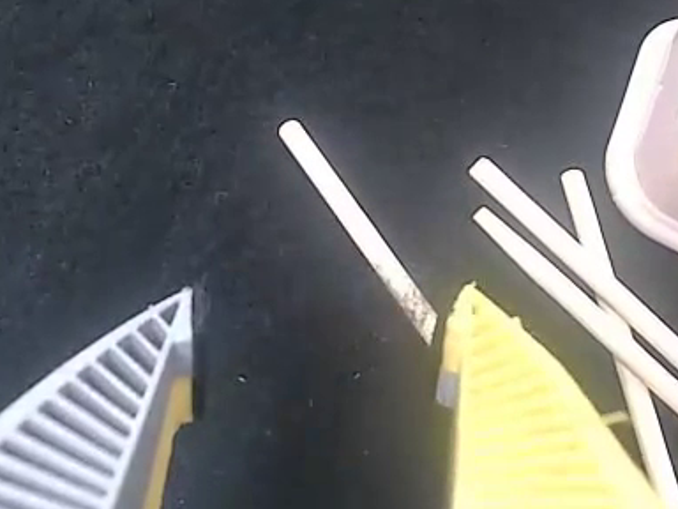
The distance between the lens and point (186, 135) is 187 mm.
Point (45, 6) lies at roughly 186 mm from the camera.
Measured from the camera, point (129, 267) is 175 mm away.
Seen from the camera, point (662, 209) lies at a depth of 200 mm.
